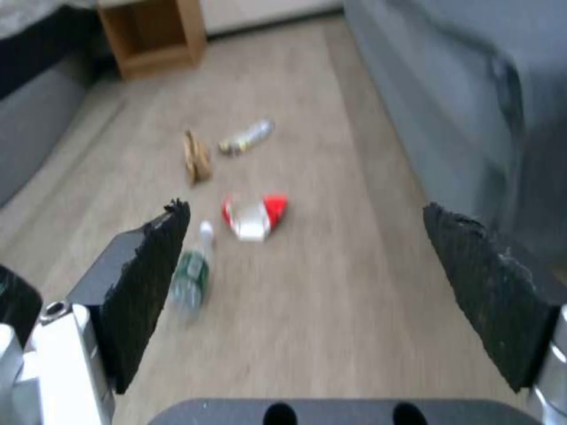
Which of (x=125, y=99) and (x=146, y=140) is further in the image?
(x=125, y=99)

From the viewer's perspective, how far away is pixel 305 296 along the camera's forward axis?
54.8cm

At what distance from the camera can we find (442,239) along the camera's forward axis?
11.0cm

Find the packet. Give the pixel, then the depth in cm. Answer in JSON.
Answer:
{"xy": [253, 215], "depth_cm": 65.0}

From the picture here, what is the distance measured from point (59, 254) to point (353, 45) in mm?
1256

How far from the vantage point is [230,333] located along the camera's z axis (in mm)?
522

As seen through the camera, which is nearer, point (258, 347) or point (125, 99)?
point (258, 347)

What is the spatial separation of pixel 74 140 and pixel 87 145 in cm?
10.3

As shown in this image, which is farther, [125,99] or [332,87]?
[125,99]

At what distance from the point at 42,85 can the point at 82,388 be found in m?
1.468

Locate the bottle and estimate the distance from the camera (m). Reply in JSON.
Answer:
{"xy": [192, 275], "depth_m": 0.538}

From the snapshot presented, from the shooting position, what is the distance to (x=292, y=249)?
624 millimetres

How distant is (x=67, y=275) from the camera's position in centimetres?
67.6

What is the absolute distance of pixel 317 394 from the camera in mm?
440

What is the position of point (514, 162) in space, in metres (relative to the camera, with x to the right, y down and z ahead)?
(0.283, -0.048, 0.352)

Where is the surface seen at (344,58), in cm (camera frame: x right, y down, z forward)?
(26.0, -50.1, 123.9)

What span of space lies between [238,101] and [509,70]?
96.3cm

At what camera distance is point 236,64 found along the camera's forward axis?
4.670ft

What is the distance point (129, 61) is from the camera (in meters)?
1.500
